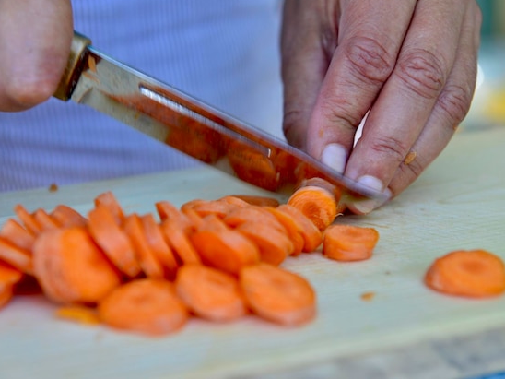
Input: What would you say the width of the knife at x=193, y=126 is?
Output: 2.2 cm.
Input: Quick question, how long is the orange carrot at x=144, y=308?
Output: 3.0 cm.
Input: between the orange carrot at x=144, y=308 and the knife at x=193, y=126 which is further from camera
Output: The knife.
